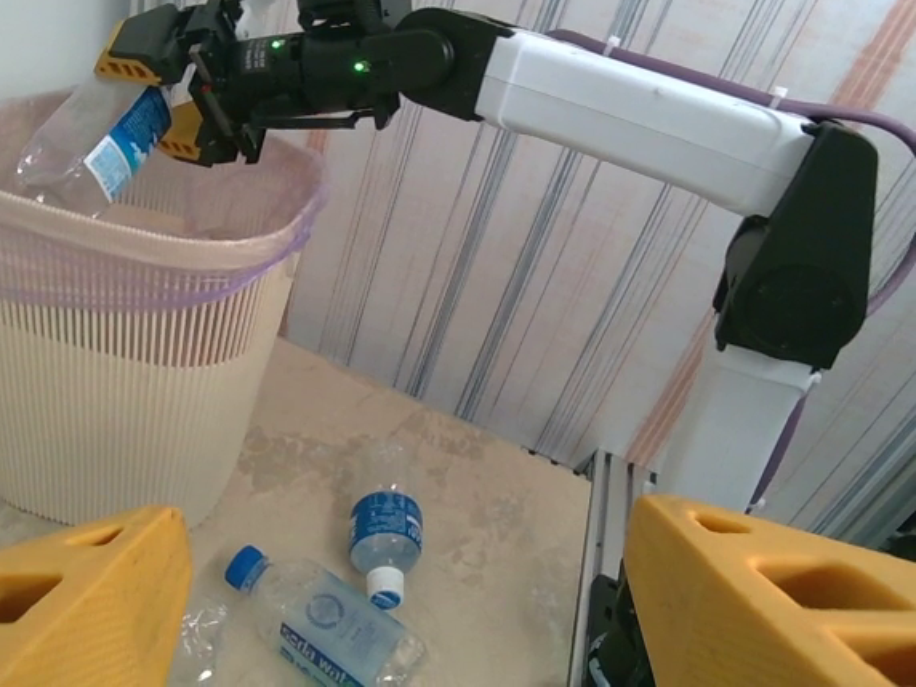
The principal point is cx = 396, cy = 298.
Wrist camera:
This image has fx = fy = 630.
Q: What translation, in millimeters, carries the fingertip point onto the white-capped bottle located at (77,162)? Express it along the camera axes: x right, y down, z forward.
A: (-215, -125, 322)
